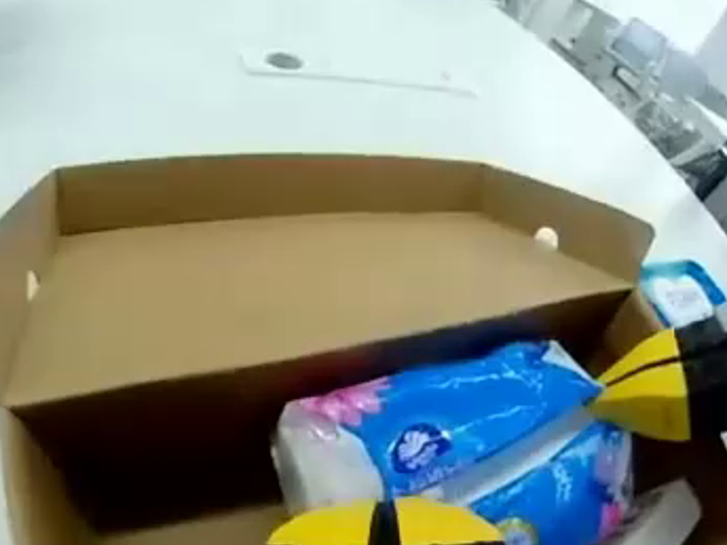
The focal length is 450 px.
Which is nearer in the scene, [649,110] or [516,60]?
[516,60]

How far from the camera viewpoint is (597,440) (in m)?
0.150

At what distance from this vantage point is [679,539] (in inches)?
5.94

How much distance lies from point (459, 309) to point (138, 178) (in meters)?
0.187

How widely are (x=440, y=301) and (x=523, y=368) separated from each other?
0.143 feet

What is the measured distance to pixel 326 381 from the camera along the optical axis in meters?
0.153

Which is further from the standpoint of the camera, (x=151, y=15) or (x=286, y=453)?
(x=151, y=15)

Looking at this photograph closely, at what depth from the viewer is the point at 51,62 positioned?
1.133 ft

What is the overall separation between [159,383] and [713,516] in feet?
0.894

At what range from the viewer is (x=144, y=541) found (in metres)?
0.153

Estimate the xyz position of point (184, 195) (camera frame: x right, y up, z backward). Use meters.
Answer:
(-0.104, 0.046, -0.244)

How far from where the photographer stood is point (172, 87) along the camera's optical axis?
36.1cm

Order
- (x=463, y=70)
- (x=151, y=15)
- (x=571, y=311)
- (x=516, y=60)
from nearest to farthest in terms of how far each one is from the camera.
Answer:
(x=571, y=311)
(x=151, y=15)
(x=463, y=70)
(x=516, y=60)

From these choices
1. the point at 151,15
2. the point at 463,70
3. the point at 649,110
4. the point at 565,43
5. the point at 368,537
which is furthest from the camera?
the point at 565,43

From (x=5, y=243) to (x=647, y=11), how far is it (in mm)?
5199

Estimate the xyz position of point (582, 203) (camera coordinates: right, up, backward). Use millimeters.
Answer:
(140, 46, -261)

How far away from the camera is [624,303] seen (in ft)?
0.730

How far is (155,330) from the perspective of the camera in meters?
0.141

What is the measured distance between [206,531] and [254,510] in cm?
2.5

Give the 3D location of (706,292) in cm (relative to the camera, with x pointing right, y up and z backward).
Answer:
(35.2, -1.5, -36.0)

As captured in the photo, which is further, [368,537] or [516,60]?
[516,60]

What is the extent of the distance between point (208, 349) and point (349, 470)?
5.8cm

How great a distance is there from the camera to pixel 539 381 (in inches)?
6.29
